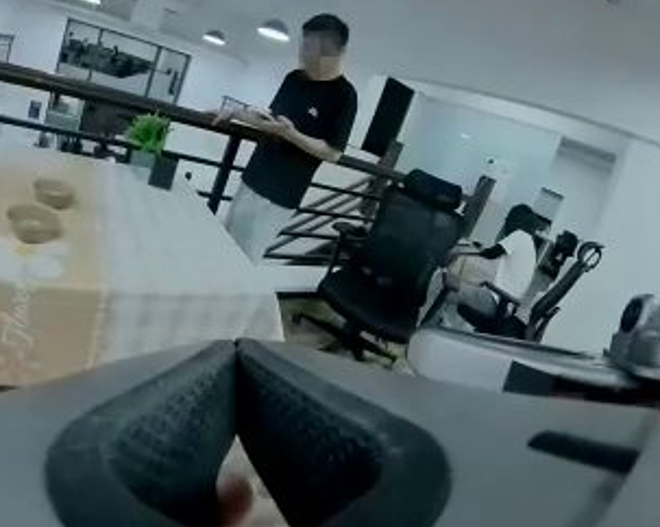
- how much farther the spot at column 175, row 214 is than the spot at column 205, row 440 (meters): 0.849
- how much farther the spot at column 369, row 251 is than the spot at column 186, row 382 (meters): 2.010
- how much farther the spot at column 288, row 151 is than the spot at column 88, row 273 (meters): 0.965
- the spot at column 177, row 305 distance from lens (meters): 0.670
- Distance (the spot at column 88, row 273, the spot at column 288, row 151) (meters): 1.161
